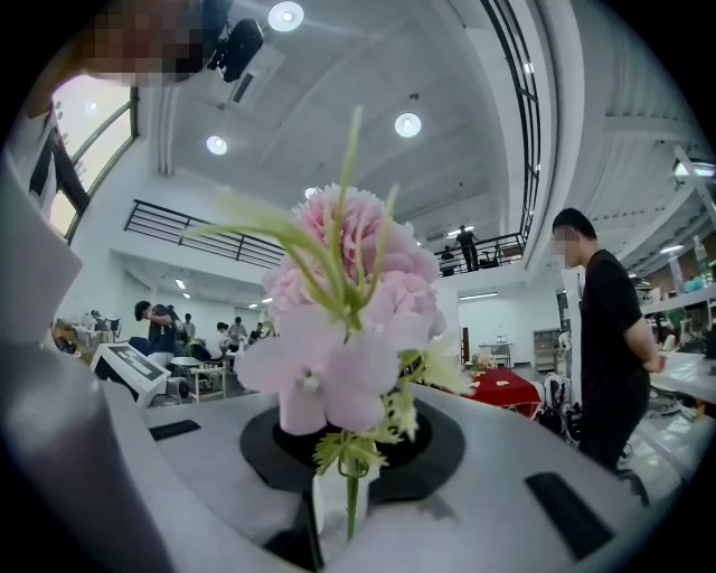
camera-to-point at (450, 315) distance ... 3.0 m.
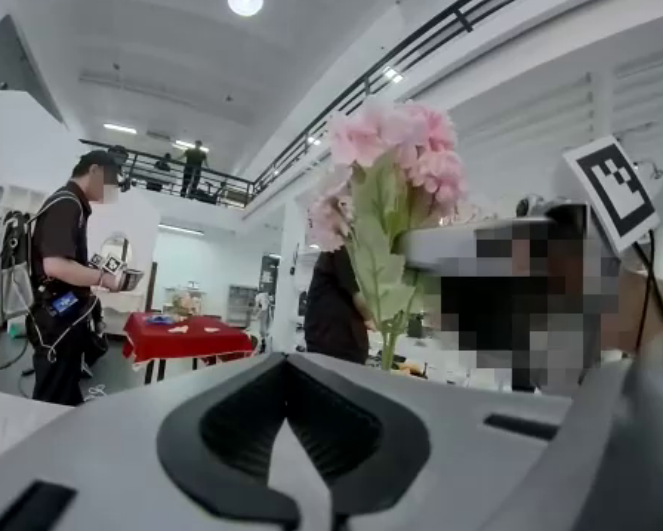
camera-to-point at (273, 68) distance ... 3.8 m.
